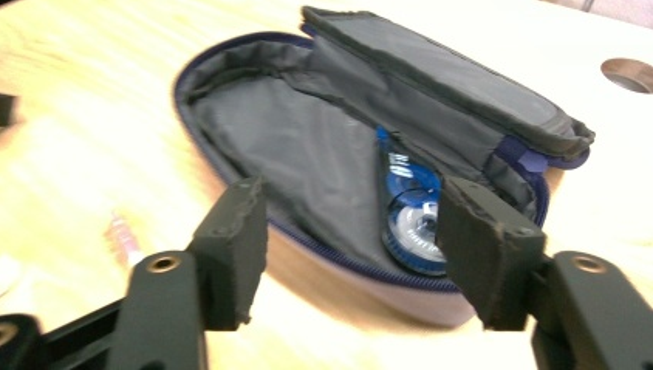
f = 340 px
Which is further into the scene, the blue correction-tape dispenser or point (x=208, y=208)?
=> point (x=208, y=208)
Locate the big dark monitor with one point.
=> no big dark monitor in this image
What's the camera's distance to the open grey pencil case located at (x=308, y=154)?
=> 217 mm
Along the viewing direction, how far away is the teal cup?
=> not in this picture
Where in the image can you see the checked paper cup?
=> can't see any checked paper cup
